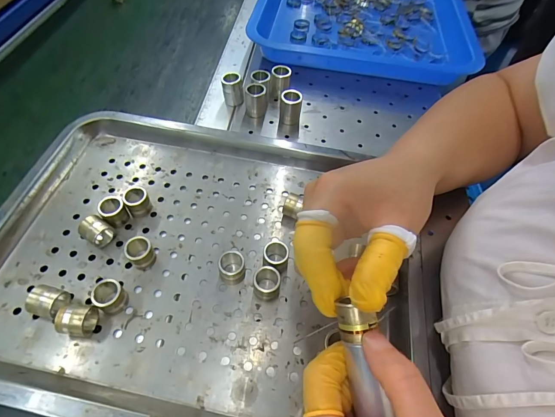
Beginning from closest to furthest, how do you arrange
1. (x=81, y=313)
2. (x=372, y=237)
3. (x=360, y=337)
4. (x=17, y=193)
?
(x=360, y=337), (x=372, y=237), (x=81, y=313), (x=17, y=193)

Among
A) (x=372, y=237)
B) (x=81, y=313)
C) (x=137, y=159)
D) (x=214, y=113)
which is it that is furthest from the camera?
(x=214, y=113)

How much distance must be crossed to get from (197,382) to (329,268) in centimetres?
12.6

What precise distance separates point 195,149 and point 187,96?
0.361ft

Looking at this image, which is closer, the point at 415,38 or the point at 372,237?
the point at 372,237

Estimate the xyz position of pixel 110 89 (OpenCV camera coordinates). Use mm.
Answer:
(-213, -152, 419)

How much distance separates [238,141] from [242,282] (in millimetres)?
144

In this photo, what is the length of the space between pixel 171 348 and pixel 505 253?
22.3 cm

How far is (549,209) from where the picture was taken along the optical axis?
19.4cm

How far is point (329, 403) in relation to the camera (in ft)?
0.528

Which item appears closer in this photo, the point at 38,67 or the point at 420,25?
the point at 38,67

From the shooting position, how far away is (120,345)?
0.778 ft

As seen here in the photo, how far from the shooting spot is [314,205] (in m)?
0.189

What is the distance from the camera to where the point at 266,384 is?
22.9 cm

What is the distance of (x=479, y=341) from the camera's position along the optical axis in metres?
0.195

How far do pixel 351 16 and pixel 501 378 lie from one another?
0.518 m

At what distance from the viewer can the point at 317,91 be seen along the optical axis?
0.414 metres

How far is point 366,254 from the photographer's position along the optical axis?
0.590ft

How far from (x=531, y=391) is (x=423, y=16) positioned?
1.773 ft

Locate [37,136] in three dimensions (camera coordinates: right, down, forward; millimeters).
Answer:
(-267, -80, 368)

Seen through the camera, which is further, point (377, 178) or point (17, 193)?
point (17, 193)

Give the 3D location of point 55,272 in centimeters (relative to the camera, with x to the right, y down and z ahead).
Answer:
(-17.6, 5.1, 26.4)

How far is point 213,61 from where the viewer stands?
45.3cm
